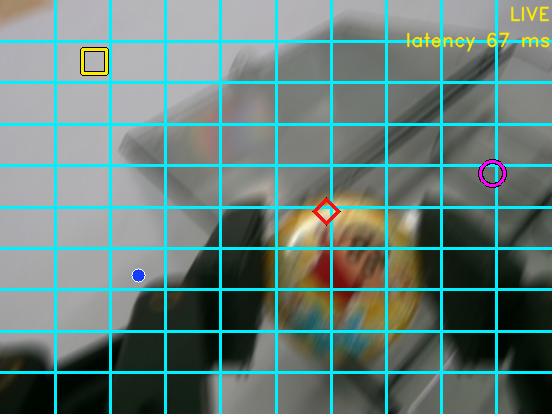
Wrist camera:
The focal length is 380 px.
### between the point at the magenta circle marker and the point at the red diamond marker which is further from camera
point at the magenta circle marker

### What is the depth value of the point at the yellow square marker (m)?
0.267

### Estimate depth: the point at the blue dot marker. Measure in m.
0.180

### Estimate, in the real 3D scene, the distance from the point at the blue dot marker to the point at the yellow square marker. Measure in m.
0.170

